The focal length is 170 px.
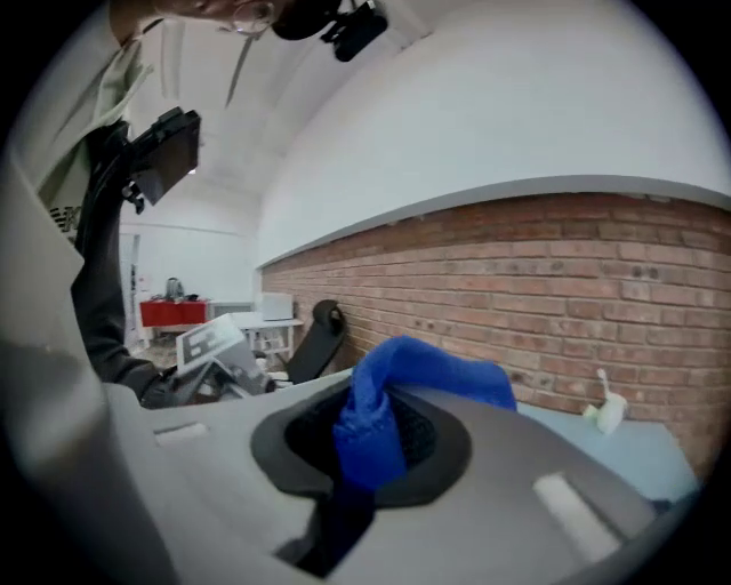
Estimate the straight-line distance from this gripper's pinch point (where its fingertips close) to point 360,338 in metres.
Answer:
0.92

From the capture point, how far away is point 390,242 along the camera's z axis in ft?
2.80

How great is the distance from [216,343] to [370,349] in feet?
2.86

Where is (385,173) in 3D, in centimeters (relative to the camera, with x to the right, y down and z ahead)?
(8.9, -54.5, 69.4)

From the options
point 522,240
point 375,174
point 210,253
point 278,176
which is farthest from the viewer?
point 210,253

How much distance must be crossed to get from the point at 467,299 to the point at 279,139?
9.993 ft

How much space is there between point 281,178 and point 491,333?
9.624ft

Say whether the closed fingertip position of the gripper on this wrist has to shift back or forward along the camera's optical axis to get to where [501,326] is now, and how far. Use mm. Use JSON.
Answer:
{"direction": "forward", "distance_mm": 379}

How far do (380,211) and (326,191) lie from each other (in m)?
0.62

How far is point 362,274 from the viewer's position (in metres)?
1.00

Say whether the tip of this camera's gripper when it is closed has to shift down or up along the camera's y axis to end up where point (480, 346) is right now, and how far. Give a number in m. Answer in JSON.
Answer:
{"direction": "down", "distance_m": 0.141}

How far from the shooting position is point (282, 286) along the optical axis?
6.980ft

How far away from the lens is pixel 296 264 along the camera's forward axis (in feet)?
5.82

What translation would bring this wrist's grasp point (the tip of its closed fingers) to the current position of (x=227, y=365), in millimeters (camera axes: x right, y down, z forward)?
(-106, 7, 6)

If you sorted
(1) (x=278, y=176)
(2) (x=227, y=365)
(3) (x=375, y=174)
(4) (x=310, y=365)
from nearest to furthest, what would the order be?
(2) (x=227, y=365), (3) (x=375, y=174), (4) (x=310, y=365), (1) (x=278, y=176)

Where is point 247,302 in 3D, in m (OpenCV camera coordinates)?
(-2.357, 0.196, 3.035)

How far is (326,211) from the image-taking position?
1074 millimetres

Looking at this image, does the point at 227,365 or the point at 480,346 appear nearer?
the point at 227,365

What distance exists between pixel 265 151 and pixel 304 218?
204.0 cm

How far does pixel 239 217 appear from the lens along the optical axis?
2.94 metres

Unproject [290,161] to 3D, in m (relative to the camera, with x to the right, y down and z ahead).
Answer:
(-0.997, -1.733, 1.860)

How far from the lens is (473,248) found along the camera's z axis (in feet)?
1.85

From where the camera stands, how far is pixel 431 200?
21.87 inches

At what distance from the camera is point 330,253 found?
1.26 meters

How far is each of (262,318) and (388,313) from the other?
1.30 metres

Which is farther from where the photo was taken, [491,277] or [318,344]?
[318,344]

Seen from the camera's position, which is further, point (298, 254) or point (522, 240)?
point (298, 254)
